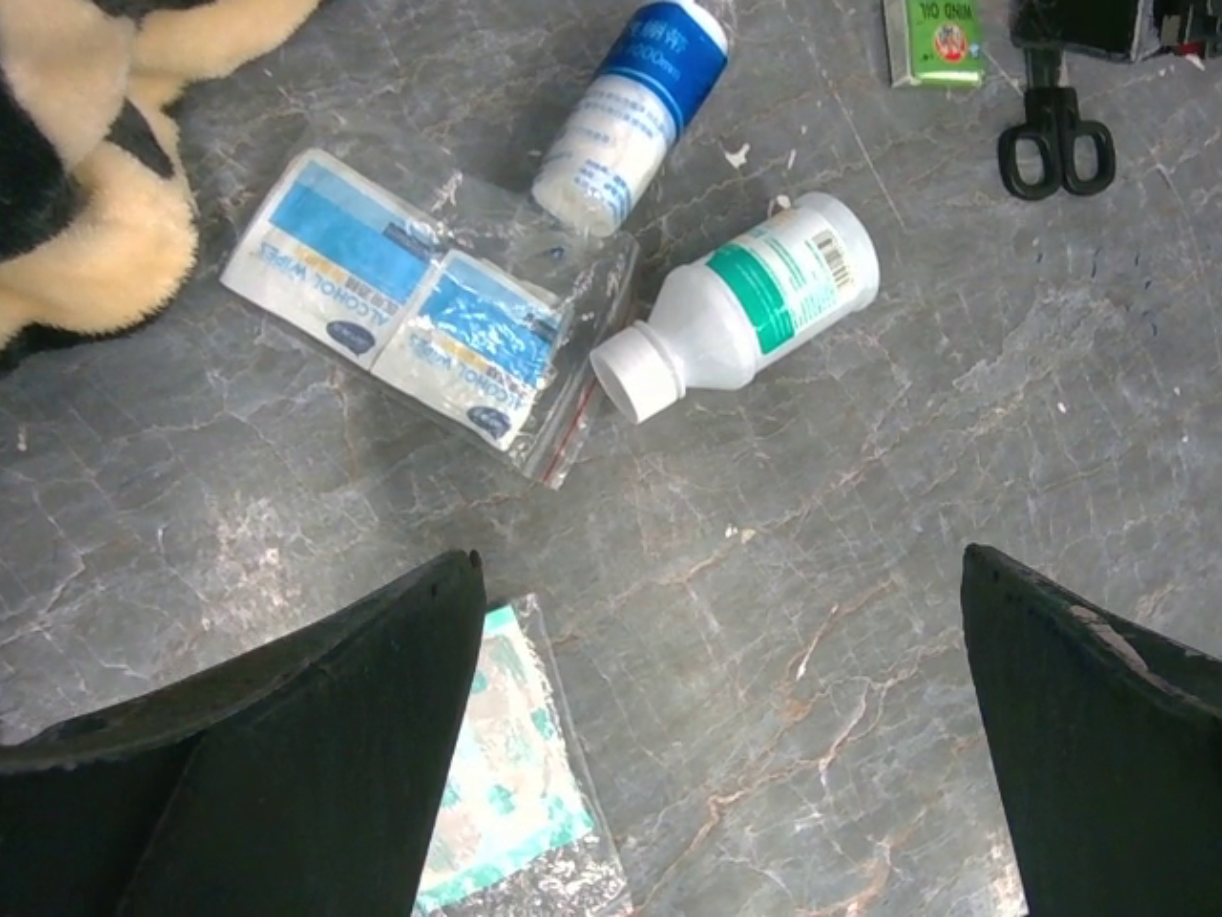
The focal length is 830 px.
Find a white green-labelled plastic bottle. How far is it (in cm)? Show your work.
Position in the image: (747, 304)
Opposite edges: (607, 394), (864, 226)
Span in the image = √((864 − 607)² + (394 − 226)²) = 307 px
True span ≈ 10.4 cm
Distance = focal length × true span ÷ span in the image = 830 × 10.4 ÷ 307 = 28.1 cm
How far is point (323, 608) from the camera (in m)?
0.265
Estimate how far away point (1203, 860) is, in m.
0.073
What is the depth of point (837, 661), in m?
0.335
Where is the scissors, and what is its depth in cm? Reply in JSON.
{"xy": [1056, 125], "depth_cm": 36.1}
